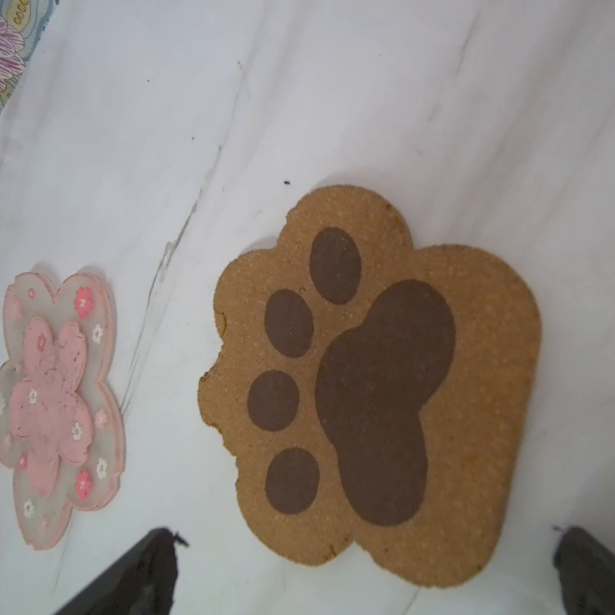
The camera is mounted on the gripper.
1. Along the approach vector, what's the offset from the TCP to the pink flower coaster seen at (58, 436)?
That'd be 11.3 cm.
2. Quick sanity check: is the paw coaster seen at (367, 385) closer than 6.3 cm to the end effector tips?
Yes.
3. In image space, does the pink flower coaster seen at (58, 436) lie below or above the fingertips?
The pink flower coaster seen at (58, 436) appears above the fingertips in the picture.
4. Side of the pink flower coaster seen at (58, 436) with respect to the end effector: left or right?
Left for the pink flower coaster seen at (58, 436).
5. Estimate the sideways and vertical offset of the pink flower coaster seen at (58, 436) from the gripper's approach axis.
Move the gripper 17.1 cm left and 6.4 cm down.
